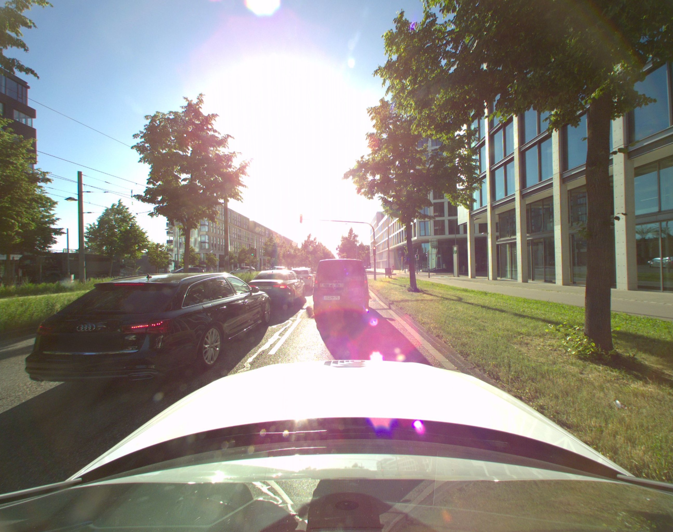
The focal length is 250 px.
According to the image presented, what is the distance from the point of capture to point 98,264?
34475 mm

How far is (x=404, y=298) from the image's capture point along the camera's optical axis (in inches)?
406

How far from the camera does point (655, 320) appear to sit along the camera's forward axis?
21.7 ft

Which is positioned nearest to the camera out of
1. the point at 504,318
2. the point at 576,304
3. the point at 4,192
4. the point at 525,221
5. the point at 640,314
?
the point at 504,318

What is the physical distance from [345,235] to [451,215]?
2997 centimetres

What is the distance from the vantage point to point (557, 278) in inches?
670

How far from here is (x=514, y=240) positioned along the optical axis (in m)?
24.0

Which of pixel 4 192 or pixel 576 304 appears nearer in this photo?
pixel 576 304

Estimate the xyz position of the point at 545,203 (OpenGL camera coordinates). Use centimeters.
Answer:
(1814, 535, -2232)

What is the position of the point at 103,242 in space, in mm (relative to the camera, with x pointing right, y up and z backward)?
(-30978, 2779, -32785)

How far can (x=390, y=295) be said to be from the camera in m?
11.5

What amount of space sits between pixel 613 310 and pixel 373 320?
7661 millimetres

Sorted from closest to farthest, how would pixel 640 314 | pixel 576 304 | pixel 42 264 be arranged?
1. pixel 640 314
2. pixel 576 304
3. pixel 42 264

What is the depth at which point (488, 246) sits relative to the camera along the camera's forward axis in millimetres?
24617

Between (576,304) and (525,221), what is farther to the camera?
(525,221)

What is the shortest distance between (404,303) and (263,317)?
5007 mm

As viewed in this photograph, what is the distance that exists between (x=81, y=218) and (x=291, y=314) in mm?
21798

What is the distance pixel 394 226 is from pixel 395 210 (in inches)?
2321

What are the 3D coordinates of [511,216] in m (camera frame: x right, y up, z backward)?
(16.72, 4.67, -24.73)

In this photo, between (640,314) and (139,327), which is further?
(640,314)

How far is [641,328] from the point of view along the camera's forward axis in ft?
17.8

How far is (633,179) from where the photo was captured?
12.9m

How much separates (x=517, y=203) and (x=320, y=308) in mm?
20881
